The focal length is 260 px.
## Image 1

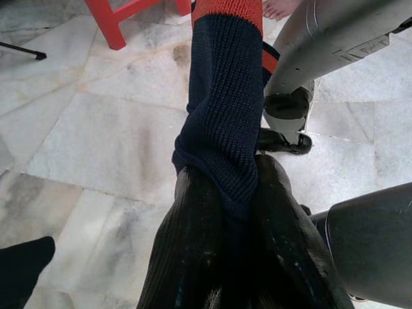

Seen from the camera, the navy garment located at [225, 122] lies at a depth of 2.7 inches.
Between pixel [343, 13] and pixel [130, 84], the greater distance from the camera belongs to pixel [130, 84].
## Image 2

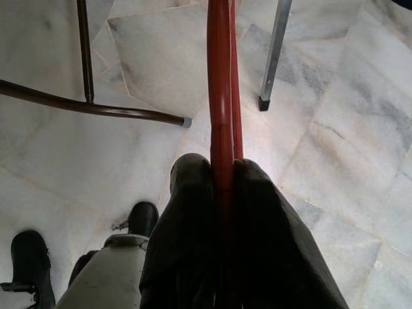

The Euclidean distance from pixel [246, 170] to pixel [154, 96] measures 23.0 inches.
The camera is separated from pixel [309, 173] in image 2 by 25.9 inches.
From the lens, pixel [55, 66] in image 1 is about 36.4 inches away.
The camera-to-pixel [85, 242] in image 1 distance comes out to 30.7 inches.
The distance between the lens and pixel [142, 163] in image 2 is 24.0 inches.
